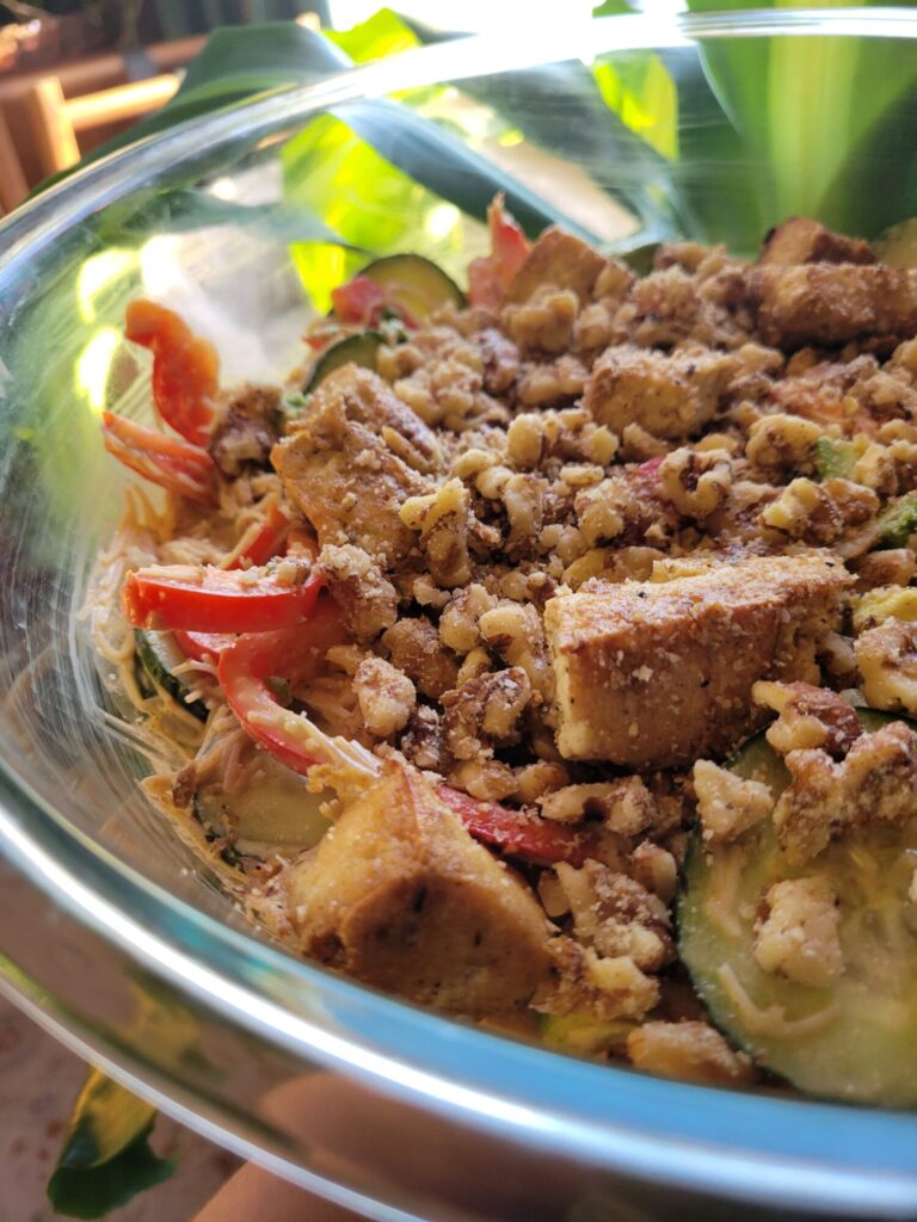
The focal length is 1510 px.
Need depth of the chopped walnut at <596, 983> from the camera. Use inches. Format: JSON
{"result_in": 6}
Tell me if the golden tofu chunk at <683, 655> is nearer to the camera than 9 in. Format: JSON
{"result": true}
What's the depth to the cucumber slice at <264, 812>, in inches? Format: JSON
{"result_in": 7}
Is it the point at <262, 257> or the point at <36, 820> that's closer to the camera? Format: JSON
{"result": "point at <36, 820>"}
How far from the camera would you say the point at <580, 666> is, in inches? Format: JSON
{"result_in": 7}
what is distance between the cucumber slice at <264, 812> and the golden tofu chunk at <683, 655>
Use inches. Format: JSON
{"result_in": 2}
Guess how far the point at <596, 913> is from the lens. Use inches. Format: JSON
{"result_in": 7}
